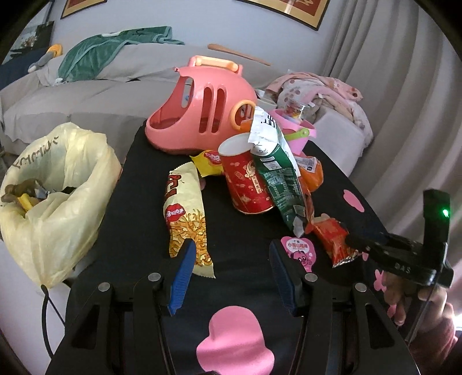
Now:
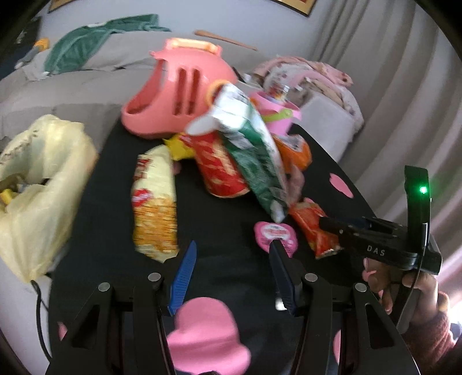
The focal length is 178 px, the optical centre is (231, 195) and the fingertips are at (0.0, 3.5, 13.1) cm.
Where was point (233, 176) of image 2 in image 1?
[261, 195]
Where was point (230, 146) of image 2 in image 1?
[262, 168]
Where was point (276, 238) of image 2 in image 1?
[298, 251]
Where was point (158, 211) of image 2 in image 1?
[192, 226]
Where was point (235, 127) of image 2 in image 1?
[268, 152]
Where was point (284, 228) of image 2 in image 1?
[304, 242]
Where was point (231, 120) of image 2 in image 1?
[265, 146]
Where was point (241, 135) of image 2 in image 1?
[272, 158]
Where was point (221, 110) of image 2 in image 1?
[257, 136]
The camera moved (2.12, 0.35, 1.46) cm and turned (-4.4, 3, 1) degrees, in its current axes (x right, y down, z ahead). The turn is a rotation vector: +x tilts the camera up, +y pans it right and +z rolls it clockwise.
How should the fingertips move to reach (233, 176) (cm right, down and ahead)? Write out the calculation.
Match in image 1: (261, 195)
Lens distortion: small
Without the rotation = (261, 195) rotated by (4.4, -3, -1) degrees = (251, 181)
Disparity in x = 251 − 233 = 18 px
Pixels from centre = 251 − 231 = 20 px
Depth = (focal length × move right − pixels from centre × move ahead) ÷ disparity = (178 × 2.12 − 20 × 1.46) ÷ 18 = (377.36 − 29.2) ÷ 18 = 348.16 ÷ 18 = 19.3 cm
Right of the camera = (x − centre x) × depth ÷ focal length = (233 − 231) × 19.3 ÷ 178 = 0.2 cm
Down from the camera = (y − centre y) × depth ÷ focal length = (176 − 195) × 19.3 ÷ 178 = -2.1 cm
From the fingertips = (right, down, depth) − fingertips = (0.2, -2.1, 19.3) − (0.0, 3.5, 13.1) = (0.2, -5.6, 6.2) cm
Between the fingers? no
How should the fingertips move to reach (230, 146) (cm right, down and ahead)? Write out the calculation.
Match in image 1: (262, 168)
Lens distortion: small
Without the rotation = (262, 168) rotated by (4.4, -3, -1) degrees = (252, 154)
Disparity in x = 252 − 230 = 22 px
Pixels from centre = 252 − 231 = 21 px
Depth = (focal length × move right − pixels from centre × move ahead) ÷ disparity = (178 × 2.12 − 21 × 1.46) ÷ 22 = (377.36 − 30.66) ÷ 22 = 346.7 ÷ 22 = 15.8 cm
Right of the camera = (x − centre x) × depth ÷ focal length = (230 − 231) × 15.8 ÷ 178 = -0.1 cm
Down from the camera = (y − centre y) × depth ÷ focal length = (146 − 195) × 15.8 ÷ 178 = -4.3 cm
From the fingertips = (right, down, depth) − fingertips = (-0.1, -4.3, 15.8) − (0.0, 3.5, 13.1) = (-0.1, -7.8, 2.7) cm
Between the fingers? no
